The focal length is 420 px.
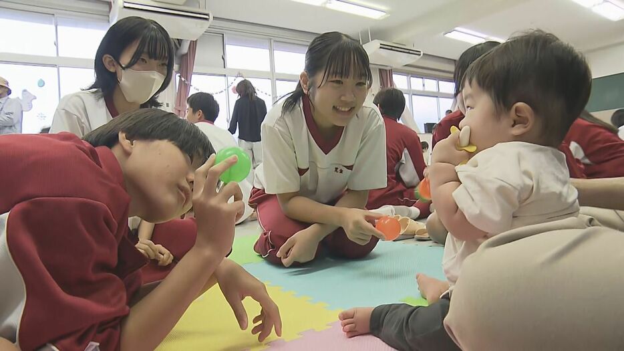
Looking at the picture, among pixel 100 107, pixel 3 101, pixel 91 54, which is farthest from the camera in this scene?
pixel 91 54

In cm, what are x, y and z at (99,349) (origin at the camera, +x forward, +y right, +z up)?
(52, -26, -21)

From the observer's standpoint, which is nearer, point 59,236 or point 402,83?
point 59,236

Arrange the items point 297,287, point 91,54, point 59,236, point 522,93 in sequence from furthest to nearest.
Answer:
1. point 91,54
2. point 297,287
3. point 522,93
4. point 59,236

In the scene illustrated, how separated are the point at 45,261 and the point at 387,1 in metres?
4.91

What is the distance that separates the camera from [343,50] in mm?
1263

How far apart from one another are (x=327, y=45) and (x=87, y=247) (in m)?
0.98

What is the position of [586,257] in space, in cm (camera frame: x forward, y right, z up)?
(42, 27, -8)

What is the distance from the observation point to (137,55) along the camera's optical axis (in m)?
1.40

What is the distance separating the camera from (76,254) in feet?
1.61

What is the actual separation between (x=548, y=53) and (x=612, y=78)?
8486mm

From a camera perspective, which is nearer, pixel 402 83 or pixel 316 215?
pixel 316 215

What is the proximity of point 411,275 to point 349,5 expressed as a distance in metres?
4.23

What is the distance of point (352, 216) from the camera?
1.20 m

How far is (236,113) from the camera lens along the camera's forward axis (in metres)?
3.95

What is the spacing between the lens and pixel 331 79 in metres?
1.28

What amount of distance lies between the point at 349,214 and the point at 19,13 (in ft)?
14.5

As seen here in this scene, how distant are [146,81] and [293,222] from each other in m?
0.70

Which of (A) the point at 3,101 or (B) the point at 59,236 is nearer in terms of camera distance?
(B) the point at 59,236

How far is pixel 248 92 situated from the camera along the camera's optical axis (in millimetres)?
3811

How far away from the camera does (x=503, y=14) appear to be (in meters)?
5.46

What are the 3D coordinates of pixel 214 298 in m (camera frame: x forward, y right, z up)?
(1.09, -0.25, -0.32)

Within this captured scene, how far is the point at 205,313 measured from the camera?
98 centimetres
